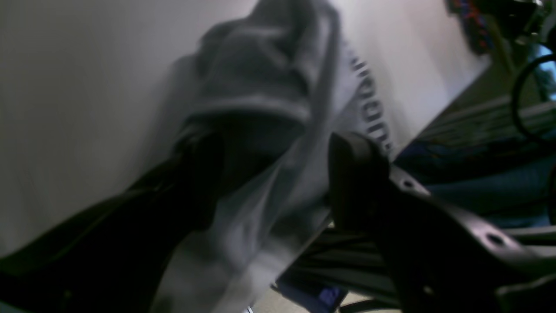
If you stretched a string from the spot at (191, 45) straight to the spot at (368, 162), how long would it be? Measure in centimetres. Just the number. 20.6
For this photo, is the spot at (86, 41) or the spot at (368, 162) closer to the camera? spot at (368, 162)
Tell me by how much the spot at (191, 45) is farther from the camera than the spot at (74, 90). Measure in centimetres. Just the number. 5.6
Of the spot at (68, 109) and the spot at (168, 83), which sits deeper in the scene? spot at (168, 83)
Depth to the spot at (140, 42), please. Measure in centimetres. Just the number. 19.0
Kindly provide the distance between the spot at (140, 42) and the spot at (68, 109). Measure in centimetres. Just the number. 7.5
